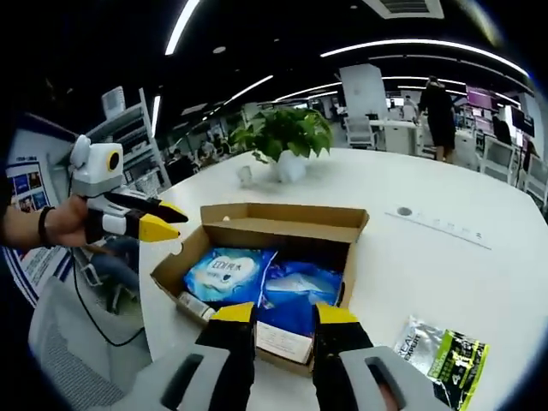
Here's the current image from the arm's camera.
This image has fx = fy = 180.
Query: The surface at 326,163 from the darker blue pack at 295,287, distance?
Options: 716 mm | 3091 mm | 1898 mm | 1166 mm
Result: 716 mm
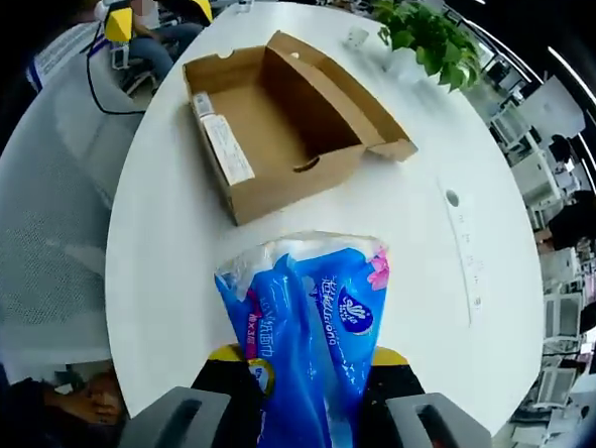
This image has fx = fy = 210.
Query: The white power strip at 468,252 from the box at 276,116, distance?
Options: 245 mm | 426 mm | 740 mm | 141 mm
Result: 426 mm
